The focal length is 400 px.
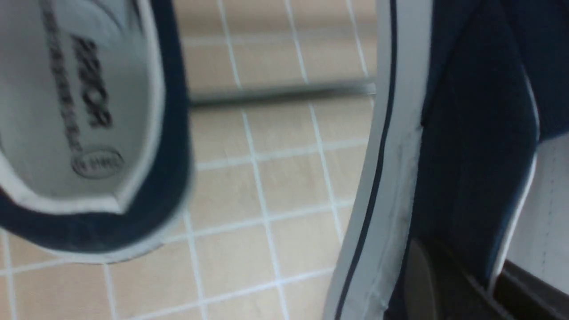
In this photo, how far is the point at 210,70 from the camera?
27.6cm

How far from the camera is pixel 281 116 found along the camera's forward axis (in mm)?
284

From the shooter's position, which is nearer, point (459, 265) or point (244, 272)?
point (459, 265)

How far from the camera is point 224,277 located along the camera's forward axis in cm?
25.3

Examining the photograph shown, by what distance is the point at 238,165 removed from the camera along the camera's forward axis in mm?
269

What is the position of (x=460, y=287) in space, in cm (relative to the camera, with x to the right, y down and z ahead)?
(3.8, 2.7, 8.8)

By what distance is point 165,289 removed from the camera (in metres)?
0.242

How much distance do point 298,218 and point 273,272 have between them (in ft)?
0.128

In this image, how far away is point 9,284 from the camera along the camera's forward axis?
0.222 metres

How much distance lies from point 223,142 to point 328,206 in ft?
0.280

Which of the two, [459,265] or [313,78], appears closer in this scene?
[459,265]

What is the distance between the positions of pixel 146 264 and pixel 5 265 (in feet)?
0.245

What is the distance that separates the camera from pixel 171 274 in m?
0.245

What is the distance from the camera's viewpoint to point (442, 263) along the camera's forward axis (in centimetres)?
9.7

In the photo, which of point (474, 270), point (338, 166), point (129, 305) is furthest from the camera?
point (338, 166)

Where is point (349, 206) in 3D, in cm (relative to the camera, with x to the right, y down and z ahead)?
(4.5, 2.9, 28.4)

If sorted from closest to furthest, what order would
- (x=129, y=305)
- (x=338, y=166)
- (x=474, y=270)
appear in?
(x=474, y=270) → (x=129, y=305) → (x=338, y=166)

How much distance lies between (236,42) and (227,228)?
0.429 ft

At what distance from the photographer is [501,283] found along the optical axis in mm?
91

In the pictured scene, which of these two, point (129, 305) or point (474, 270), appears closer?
point (474, 270)

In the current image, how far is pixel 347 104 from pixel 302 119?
39 mm

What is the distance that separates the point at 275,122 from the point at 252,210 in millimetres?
63

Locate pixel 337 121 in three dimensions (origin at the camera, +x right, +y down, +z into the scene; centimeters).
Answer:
(3.7, -3.2, 29.5)
